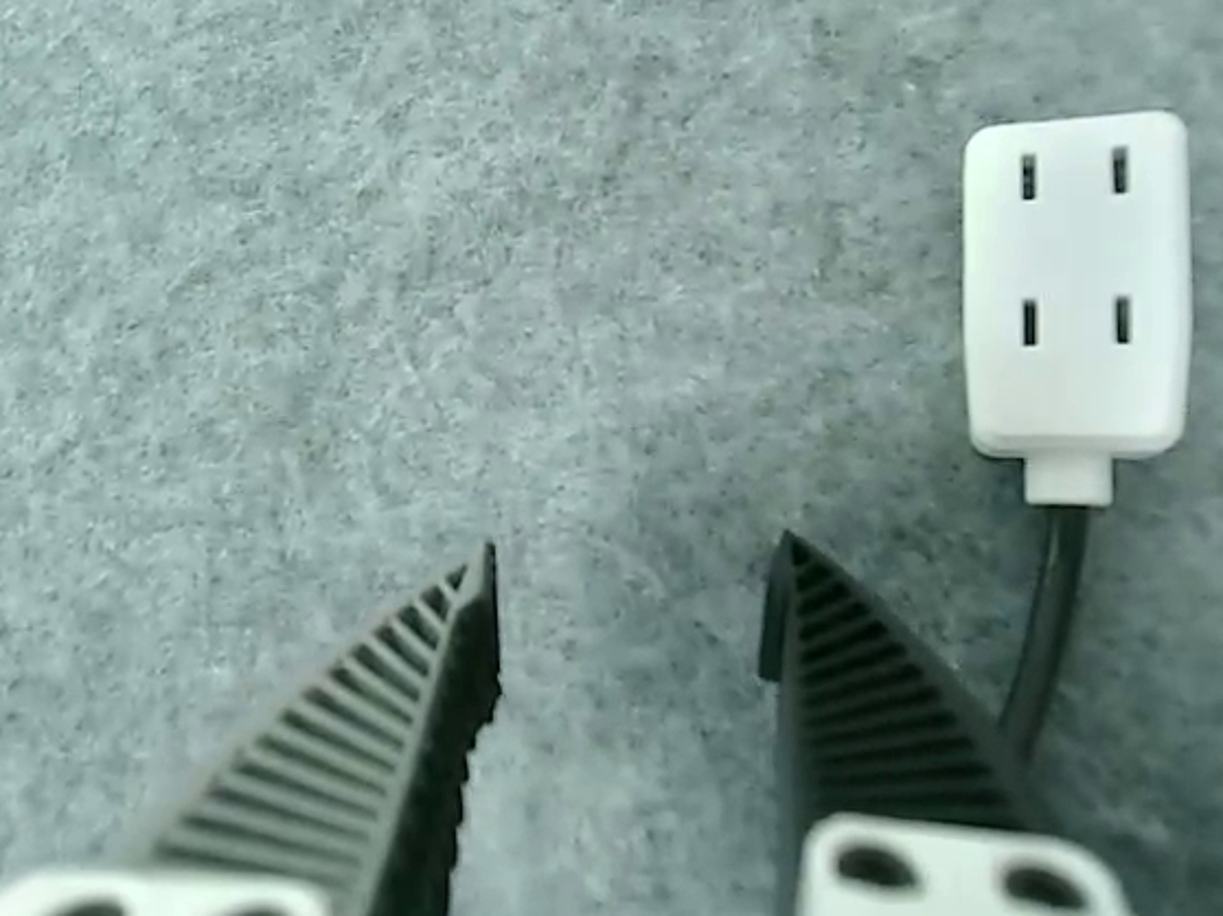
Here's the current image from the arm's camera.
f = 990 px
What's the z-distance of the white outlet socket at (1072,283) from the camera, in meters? The depth is 0.141m.
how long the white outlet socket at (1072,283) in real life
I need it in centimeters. Around 5.6cm, longest side.
